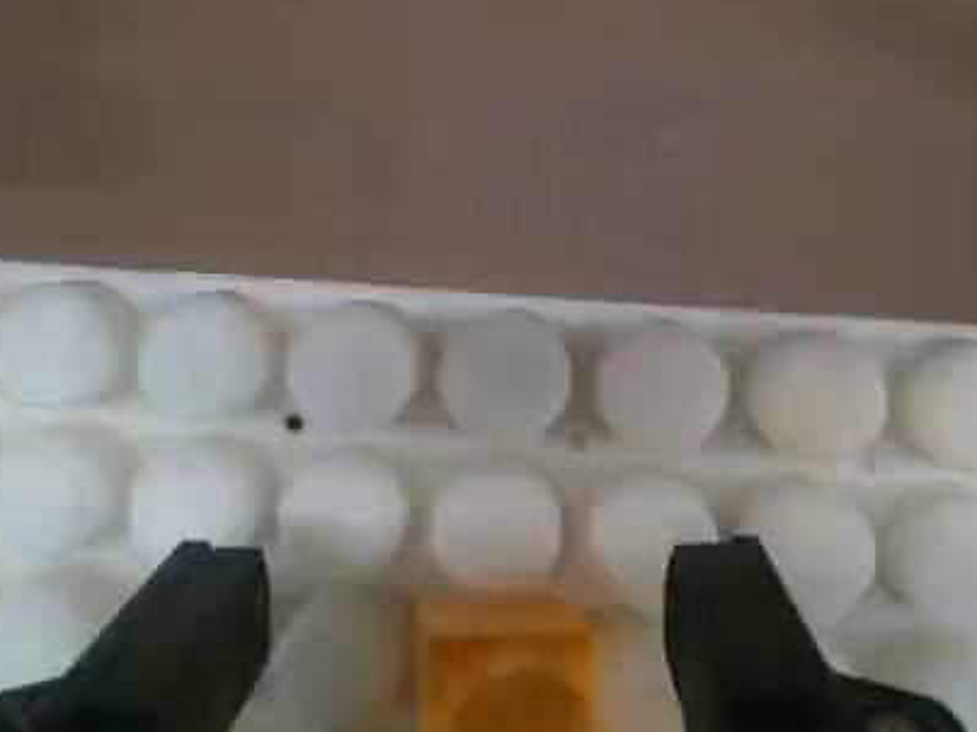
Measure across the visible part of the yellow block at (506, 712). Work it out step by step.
Physical size ≈ 3.1 cm
Endpoints: (418, 712), (600, 712)
Size in pixels = 600 - 418 = 182 px
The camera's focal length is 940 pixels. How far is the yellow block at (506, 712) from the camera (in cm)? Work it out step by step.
Depth = focal length × physical size / size in pixels = 940 × 3.1 / 182 = 16.0 cm
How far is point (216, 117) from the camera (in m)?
0.23
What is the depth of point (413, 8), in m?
0.23
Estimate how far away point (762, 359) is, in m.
0.19
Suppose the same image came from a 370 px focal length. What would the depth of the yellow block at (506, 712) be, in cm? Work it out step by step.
Depth = focal length × physical size / size in pixels = 370 × 3.1 / 182 = 6.3 cm
